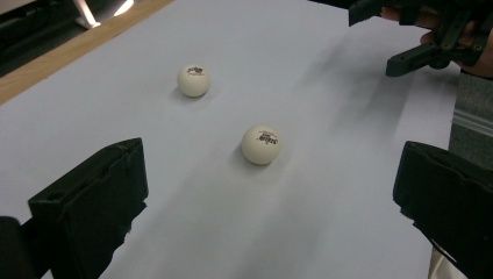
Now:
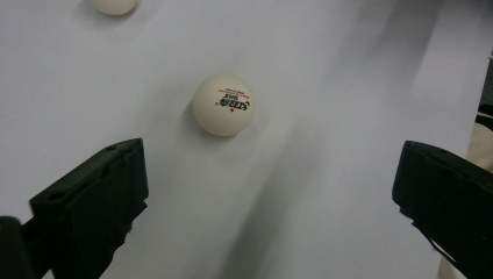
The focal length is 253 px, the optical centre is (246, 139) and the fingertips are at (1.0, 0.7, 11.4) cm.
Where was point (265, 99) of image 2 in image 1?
[288, 143]
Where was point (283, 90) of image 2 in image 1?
[300, 140]
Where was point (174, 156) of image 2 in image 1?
[226, 178]
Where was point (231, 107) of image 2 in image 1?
[266, 142]
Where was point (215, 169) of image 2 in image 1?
[254, 187]
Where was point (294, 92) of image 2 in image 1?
[308, 141]
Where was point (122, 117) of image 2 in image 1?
[193, 156]
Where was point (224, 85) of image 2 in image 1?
[262, 128]
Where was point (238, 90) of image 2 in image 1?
[271, 132]
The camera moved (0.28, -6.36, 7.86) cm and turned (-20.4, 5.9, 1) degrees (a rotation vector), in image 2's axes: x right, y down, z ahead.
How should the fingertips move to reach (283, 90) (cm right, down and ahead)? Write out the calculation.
Match in image 1: (300, 140)
Lens distortion: small
Without the rotation = (300, 140) rotated by (20.4, -5.9, -1) degrees = (275, 46)
Parallax in y = 46 - 90 = -44 px
Pixels from centre = 46 - 139 = -93 px
Depth = (focal length × move down - pixels from centre × move ahead) / parallax = (253 × (-6.36) - (-93) × 7.86) / (-44) = (-1609.08 - (-730.98)) / (-44) = -878.1 / (-44) = 20.0 cm
Right of the camera = (x - centre x) × depth / focal length = (283 - 246) × 20.0 / 253 = 2.9 cm
Down from the camera = (y - centre y) × depth / focal length = (90 - 139) × 20.0 / 253 = -3.9 cm
Offset = (right, down, depth) - fingertips = (2.9, -3.9, 20.0) - (1.0, 0.7, 11.4) = (1.9, -4.6, 8.6) cm
Between the fingers? no
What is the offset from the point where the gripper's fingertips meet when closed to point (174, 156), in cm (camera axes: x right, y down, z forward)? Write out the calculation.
Match in image 1: (226, 178)
Lens distortion: small
Without the rotation = (226, 178) rotated by (20.4, -5.9, -1) degrees = (199, 87)
Parallax in y = 87 - 156 = -69 px
Pixels from centre = 87 - 139 = -52 px
Depth = (focal length × move down - pixels from centre × move ahead) / parallax = (253 × (-6.36) - (-52) × 7.86) / (-69) = (-1609.08 - (-408.72)) / (-69) = -1200.36 / (-69) = 17.4 cm
Right of the camera = (x - centre x) × depth / focal length = (174 - 246) × 17.4 / 253 = -5.0 cm
Down from the camera = (y - centre y) × depth / focal length = (156 - 139) × 17.4 / 253 = 1.2 cm
Offset = (right, down, depth) - fingertips = (-5.0, 1.2, 17.4) - (1.0, 0.7, 11.4) = (-6.0, 0.5, 6.0) cm
Between the fingers? no
